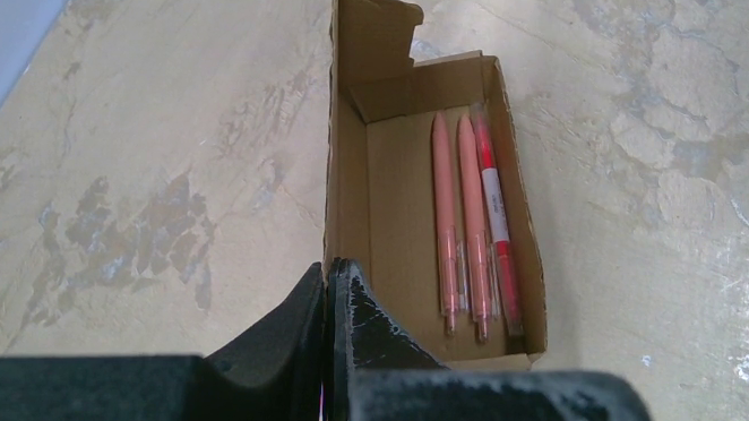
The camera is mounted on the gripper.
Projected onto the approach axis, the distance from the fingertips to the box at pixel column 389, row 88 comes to 18.4 cm.
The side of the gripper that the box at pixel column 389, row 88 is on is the right.
